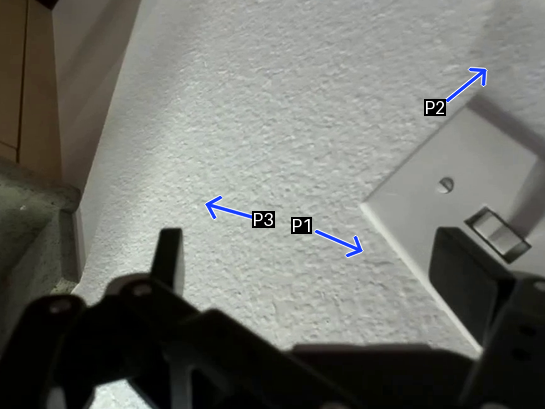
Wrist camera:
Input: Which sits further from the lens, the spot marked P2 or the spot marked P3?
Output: Probably the spot marked P3.
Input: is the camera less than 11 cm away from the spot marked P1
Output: No
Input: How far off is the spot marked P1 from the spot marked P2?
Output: Close to 10.1 cm.
